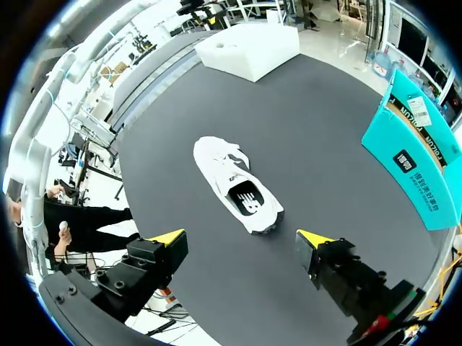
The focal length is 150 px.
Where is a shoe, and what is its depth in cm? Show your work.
Pixel: (224, 165)
Edge pixels: (218, 196), (250, 173)
Size in the image = √((250 − 218)² + (196 − 173)²) = 39 px
True size ≈ 7.5 cm
Distance from the camera = focal length × true size / size in the image = 150 × 7.5 / 39 = 28.8 cm
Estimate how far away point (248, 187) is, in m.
0.330
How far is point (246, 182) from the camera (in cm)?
33.4
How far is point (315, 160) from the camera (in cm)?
33.8
